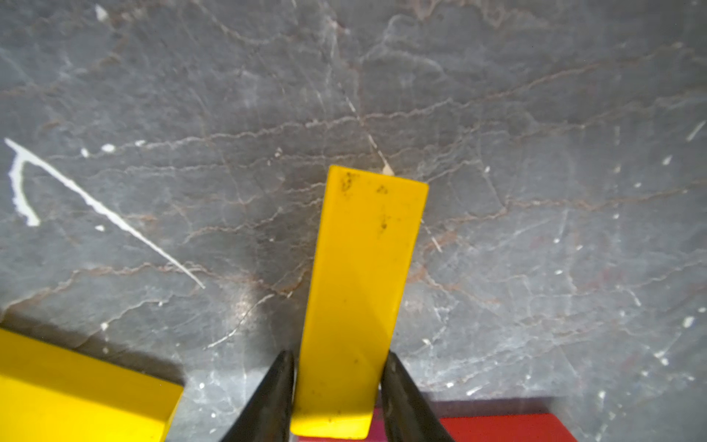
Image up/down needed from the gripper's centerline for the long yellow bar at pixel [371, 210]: Up.
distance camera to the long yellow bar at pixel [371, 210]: 7.0 centimeters.
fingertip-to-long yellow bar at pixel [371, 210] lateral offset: 0.7 centimeters right.
